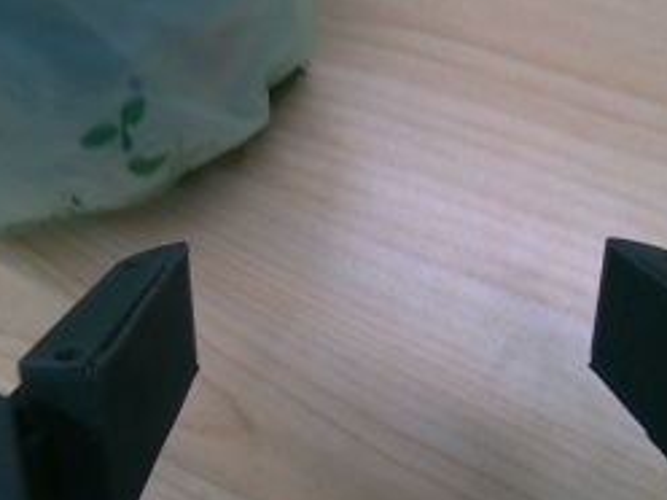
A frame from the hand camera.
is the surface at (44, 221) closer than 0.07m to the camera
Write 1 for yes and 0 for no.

0

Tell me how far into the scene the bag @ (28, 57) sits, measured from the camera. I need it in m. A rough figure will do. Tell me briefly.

0.10m.

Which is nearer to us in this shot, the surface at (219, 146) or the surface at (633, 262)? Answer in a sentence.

I'd say the surface at (633, 262).

